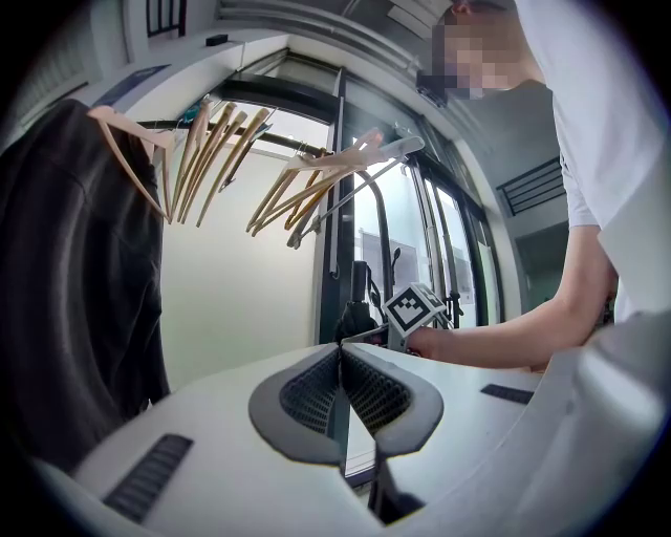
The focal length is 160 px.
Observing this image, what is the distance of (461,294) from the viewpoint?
1126 millimetres

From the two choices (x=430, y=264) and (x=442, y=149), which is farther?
(x=442, y=149)

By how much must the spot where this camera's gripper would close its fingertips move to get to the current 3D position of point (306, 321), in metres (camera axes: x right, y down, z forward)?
(-0.132, 0.161, 0.501)

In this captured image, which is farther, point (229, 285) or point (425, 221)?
point (425, 221)

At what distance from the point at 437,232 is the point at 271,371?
1257 mm

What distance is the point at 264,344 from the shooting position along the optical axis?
1.727 feet

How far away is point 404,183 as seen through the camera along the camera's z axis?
3.639 ft

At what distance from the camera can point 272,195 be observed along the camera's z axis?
1.298 ft

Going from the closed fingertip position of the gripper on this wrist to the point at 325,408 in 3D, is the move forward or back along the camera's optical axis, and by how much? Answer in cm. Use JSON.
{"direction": "back", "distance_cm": 2.9}

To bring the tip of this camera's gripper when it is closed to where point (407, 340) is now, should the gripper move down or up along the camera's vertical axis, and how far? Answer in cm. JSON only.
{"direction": "down", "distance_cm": 5.6}

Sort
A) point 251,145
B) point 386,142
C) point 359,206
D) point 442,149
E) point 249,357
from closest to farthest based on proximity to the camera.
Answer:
point 251,145
point 249,357
point 359,206
point 386,142
point 442,149

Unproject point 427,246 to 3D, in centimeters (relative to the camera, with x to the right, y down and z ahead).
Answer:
(62.7, -14.8, 101.7)

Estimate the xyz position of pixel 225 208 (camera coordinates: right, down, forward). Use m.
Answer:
(-0.475, -0.256, 0.571)

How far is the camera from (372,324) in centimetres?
30.2

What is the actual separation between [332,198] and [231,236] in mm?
460

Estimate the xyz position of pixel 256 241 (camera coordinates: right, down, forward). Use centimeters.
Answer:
(-33.0, -10.7, 59.8)

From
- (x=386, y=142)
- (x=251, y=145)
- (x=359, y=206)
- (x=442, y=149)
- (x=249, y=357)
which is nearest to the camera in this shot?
(x=251, y=145)

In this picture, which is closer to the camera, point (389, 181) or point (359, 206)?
point (359, 206)

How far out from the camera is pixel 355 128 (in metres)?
1.000

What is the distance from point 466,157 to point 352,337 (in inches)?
154.45

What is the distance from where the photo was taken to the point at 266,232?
0.623 m

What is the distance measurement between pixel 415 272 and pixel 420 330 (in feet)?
2.557

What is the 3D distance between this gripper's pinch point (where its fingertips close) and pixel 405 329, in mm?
151

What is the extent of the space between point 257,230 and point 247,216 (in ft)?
0.724

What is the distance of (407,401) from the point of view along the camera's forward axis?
0.171 ft

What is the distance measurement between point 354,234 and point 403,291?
0.577m

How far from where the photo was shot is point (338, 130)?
815mm
